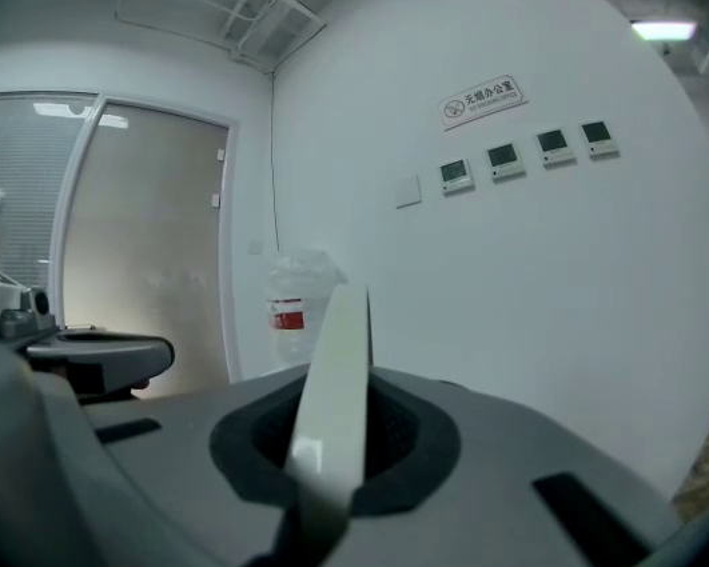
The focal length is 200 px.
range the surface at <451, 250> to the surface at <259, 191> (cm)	120.2
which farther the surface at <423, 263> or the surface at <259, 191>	surface at <259, 191>
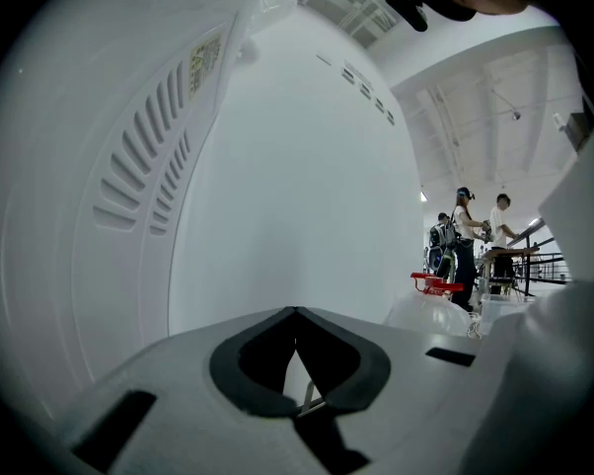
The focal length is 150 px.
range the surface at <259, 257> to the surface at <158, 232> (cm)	16.5
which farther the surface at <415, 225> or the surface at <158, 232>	surface at <415, 225>
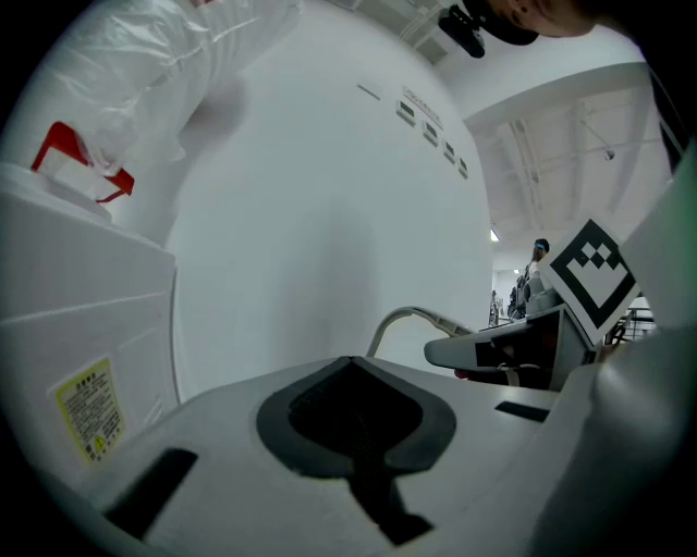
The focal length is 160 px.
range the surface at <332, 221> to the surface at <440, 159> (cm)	56.5
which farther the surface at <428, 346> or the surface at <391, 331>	surface at <391, 331>
